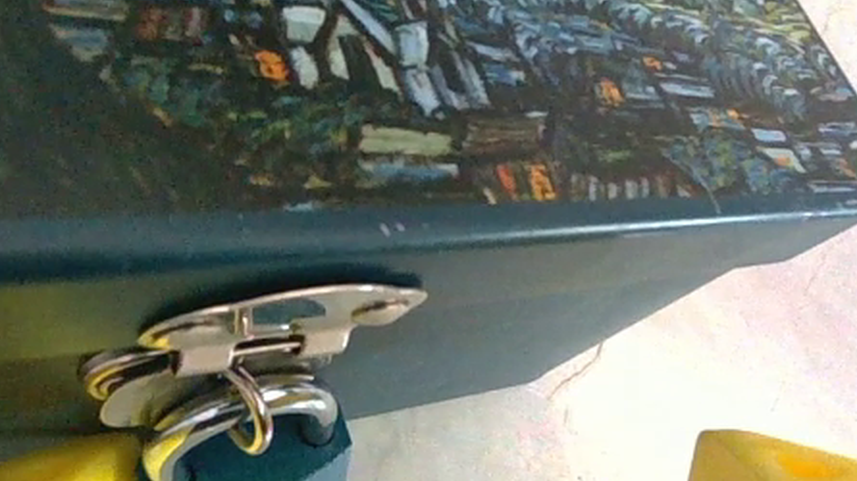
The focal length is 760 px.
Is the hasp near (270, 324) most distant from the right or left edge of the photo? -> right
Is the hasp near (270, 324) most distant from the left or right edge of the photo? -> right
